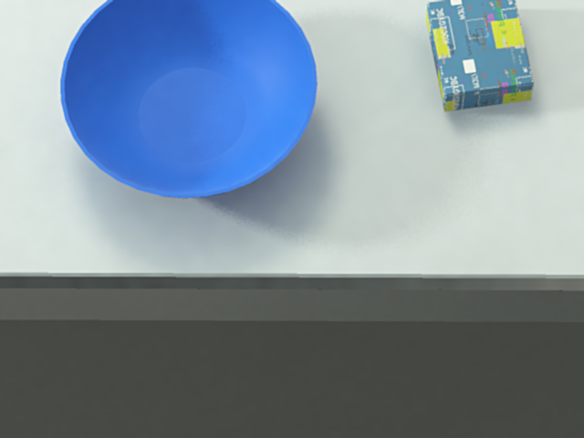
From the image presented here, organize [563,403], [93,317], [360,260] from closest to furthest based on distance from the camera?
[93,317] → [563,403] → [360,260]

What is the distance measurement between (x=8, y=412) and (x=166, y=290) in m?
0.19

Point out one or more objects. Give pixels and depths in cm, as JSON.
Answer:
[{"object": "box", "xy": [479, 53], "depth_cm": 167.6}]

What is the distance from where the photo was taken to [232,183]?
1627 mm

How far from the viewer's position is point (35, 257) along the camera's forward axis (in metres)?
1.64

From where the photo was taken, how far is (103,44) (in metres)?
1.68

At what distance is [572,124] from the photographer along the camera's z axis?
66.13 inches

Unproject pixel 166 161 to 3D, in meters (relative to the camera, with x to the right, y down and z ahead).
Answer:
(-0.092, -0.042, 1.665)

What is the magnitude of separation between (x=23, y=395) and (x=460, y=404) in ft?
0.91

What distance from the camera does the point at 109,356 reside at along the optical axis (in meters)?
1.37

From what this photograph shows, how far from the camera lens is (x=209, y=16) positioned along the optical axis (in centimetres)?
169.5

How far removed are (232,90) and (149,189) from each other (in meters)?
0.13

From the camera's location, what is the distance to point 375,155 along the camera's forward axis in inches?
65.77

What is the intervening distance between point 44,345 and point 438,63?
45.7cm

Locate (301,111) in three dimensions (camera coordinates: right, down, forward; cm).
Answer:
(0.7, -7.8, 164.3)

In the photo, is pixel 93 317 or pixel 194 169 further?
pixel 194 169

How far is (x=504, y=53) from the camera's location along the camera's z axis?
5.499ft

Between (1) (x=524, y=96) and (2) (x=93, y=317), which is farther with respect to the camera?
(1) (x=524, y=96)
